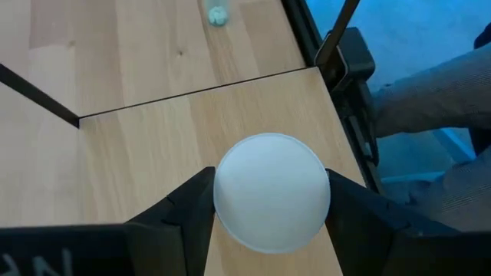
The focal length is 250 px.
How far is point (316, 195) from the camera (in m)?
0.09
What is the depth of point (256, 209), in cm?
9.4
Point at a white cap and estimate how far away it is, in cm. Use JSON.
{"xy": [271, 191], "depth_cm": 9.4}
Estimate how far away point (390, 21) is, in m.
1.25
